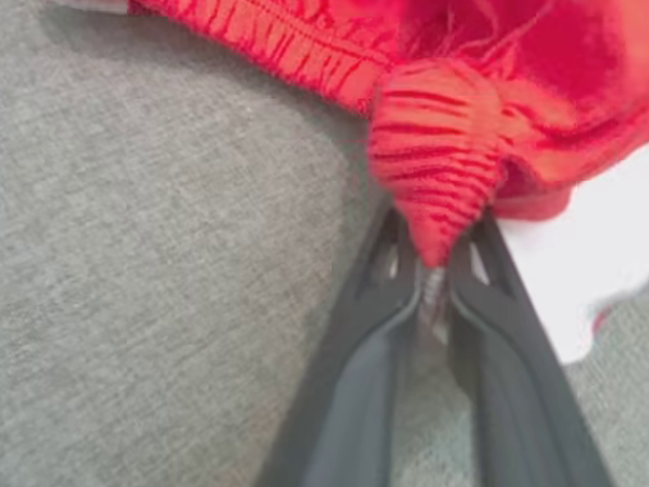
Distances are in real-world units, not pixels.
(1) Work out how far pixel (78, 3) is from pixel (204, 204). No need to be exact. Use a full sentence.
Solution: The Euclidean distance from pixel (78, 3) to pixel (204, 204) measures 6 centimetres.
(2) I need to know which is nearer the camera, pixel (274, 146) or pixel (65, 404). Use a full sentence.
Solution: When pixel (274, 146) and pixel (65, 404) are compared by distance to the camera, the closer is pixel (65, 404).
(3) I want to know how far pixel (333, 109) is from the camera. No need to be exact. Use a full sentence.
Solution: Looking through the camera, pixel (333, 109) is about 17 centimetres away.
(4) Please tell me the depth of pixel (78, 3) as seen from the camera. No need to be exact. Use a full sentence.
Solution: Pixel (78, 3) is at a depth of 16 centimetres.
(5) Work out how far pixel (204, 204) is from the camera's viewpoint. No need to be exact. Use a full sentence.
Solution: From the lens, pixel (204, 204) is about 15 centimetres away.
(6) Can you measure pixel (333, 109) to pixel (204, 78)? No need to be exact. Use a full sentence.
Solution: Measured point to point, pixel (333, 109) and pixel (204, 78) are 4 centimetres apart.
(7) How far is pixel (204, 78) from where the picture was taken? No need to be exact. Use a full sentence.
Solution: From the lens, pixel (204, 78) is about 17 centimetres away.
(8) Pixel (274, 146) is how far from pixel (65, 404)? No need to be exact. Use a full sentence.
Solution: A string stretched from pixel (65, 404) to pixel (274, 146) would measure 7 centimetres.
